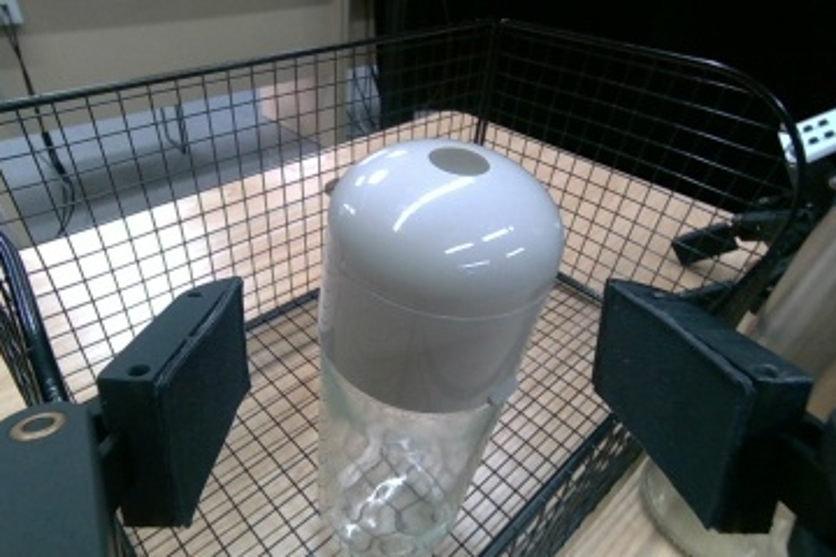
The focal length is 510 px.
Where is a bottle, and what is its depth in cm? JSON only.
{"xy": [447, 233], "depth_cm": 10.5}
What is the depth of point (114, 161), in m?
1.850
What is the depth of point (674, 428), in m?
0.072
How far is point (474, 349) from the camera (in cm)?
11.6
